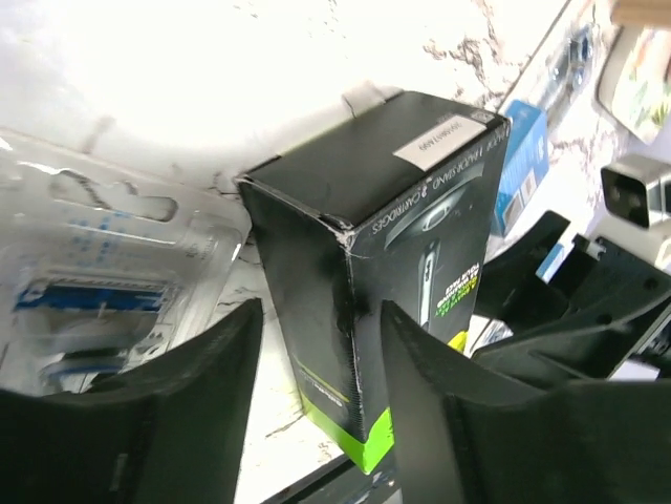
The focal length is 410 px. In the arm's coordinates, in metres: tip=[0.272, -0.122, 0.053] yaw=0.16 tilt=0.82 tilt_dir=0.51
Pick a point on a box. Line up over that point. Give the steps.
Box: at (367, 231)
Going straight down, the gripper lands at: (320, 308)
Offset right in the image ≈ 0.007 m
Offset up in the image ≈ 0.036 m
Image right, in the arm's axes = (cos(yaw), sin(yaw)) = (cos(0.16), sin(0.16)) = (0.987, 0.159)
Image up, in the arm's axes = (-sin(yaw), cos(yaw)) = (-0.159, 0.987)
Move = offset right × image right + offset up × image up = 0.007 × (0.987, 0.159) + 0.036 × (-0.159, 0.987) = (0.001, 0.037) m
Target = tip + move = (0.272, -0.122) + (0.001, 0.037) = (0.273, -0.085) m
Length of the move = √(0.001² + 0.037²) = 0.037 m
Lined up already (within 0.02 m)? 0.037 ≥ 0.02, so no
